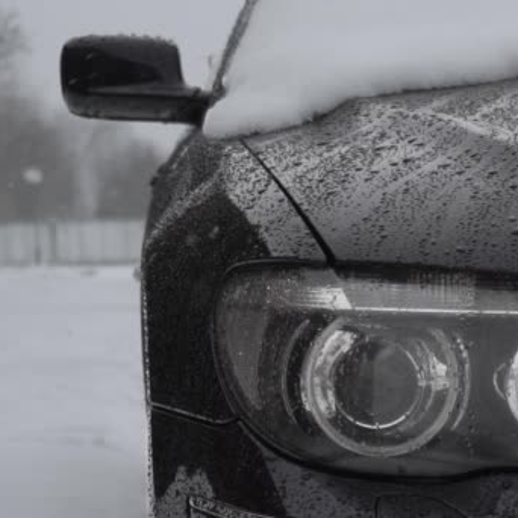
| the black mirror cap distance to camera | 2.28 m |
| the projector lens seen at [382, 386] camera range | 1.46 m |
| measured distance the headlight housing seen at [470, 374] to the black mirror cap seen at [129, 81] | 1.04 m |
| range to the point at [467, 64] | 1.99 m |
